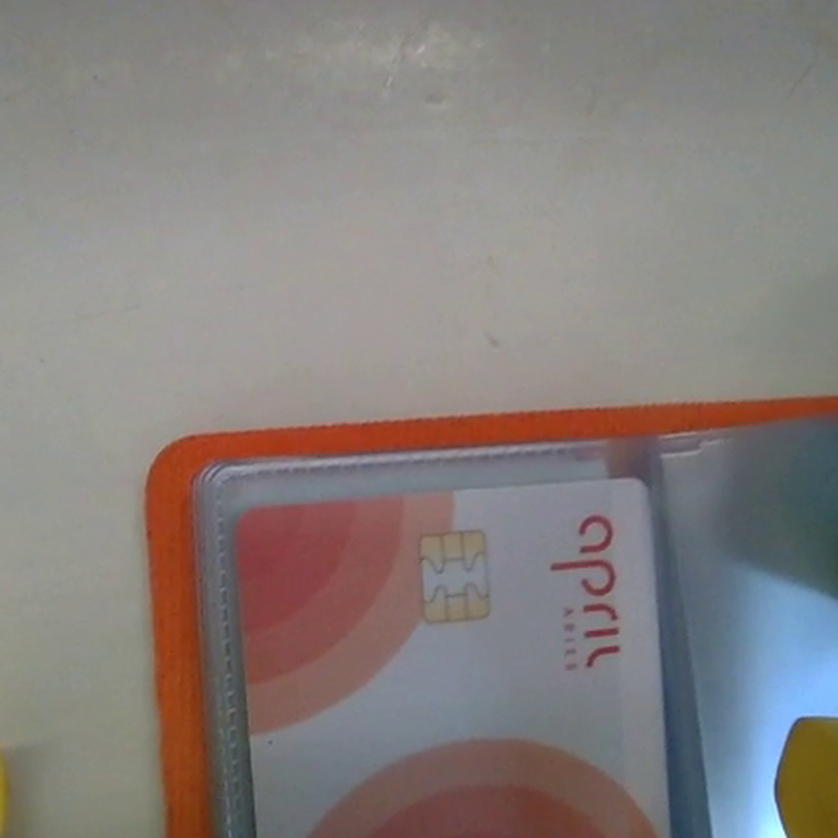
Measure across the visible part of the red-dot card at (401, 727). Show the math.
Actual size ≈ 5.6 cm
Endpoints: (249, 738), (661, 710)
Apparent size = √((661 − 249)² + (738 − 710)²) = 413 px
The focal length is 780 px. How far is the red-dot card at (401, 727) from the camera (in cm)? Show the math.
Depth = focal length × actual size / apparent size = 780 × 5.6 / 413 = 10.6 cm
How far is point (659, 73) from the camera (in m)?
0.12
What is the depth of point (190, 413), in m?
0.10
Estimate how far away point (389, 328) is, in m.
0.11
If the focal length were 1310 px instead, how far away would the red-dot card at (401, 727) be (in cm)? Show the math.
Depth = focal length × actual size / apparent size = 1310 × 5.6 / 413 = 17.8 cm
